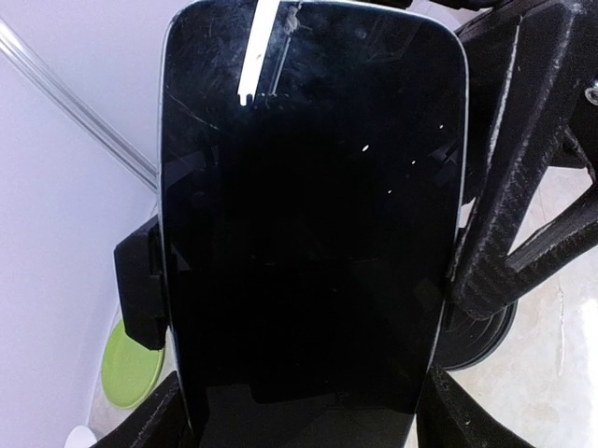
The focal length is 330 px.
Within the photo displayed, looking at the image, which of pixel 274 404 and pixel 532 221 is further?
pixel 532 221

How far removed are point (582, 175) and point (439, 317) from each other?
0.968 feet

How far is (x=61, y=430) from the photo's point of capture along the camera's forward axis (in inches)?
14.11

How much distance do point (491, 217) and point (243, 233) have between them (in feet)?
0.175

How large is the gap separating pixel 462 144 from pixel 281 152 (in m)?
0.042

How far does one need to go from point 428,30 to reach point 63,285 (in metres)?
0.582

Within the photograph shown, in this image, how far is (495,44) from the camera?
0.257 feet

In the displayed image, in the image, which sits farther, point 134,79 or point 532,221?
point 134,79

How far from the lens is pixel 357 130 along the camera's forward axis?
6.7 centimetres

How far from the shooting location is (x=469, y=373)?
21.3cm

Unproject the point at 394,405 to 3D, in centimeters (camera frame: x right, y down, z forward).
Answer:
(2.7, 5.2, 8.2)

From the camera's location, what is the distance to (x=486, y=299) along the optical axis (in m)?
0.068

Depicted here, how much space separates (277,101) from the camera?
6.5 cm

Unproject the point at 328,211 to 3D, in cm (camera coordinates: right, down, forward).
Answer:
(0.6, -0.3, 7.0)

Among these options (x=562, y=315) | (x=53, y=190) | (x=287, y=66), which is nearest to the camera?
(x=287, y=66)

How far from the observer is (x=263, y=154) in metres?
0.067

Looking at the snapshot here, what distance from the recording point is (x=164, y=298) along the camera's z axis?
2.84 inches
